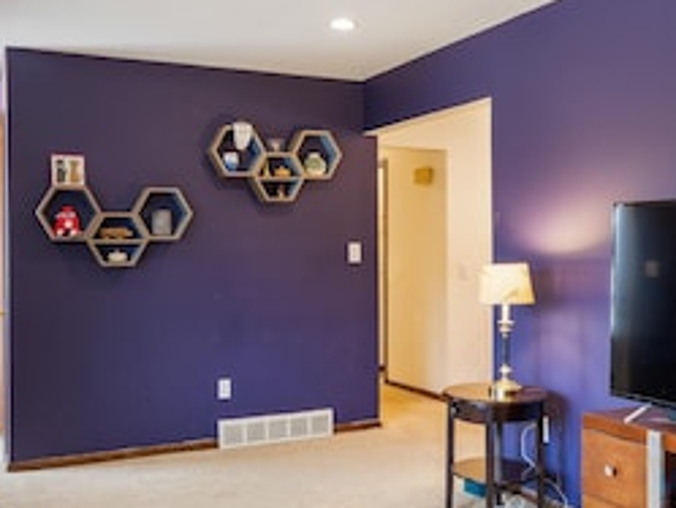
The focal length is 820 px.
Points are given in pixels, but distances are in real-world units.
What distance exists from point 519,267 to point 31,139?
2.86 metres

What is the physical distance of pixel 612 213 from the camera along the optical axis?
3.34 m

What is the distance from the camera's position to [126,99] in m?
4.98

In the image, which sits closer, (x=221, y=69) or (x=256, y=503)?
(x=256, y=503)

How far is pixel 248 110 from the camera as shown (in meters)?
5.30

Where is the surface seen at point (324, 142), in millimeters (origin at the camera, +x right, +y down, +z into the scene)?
(-93, -745, 5519)

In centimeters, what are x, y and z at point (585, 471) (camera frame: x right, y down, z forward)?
(93, 82, 311)

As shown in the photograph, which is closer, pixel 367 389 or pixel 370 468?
pixel 370 468

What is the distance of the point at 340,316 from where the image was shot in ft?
18.3

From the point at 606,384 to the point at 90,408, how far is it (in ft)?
9.63

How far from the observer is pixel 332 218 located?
5553 millimetres

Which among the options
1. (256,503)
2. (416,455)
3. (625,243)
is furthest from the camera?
(416,455)

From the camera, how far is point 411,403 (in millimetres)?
6825

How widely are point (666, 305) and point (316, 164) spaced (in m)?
2.93

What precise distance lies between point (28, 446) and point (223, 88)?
8.10 ft

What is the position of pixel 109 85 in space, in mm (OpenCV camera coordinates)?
(-1372, -1010, 4930)

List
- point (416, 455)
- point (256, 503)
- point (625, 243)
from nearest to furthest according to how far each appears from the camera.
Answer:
1. point (625, 243)
2. point (256, 503)
3. point (416, 455)

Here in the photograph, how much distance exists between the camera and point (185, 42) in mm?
4607

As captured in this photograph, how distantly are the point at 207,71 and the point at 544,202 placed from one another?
236cm

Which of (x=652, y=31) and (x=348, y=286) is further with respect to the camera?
(x=348, y=286)

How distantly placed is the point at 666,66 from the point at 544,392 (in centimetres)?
152

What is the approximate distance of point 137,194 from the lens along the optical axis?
16.4 feet

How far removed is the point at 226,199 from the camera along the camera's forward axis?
17.2 feet
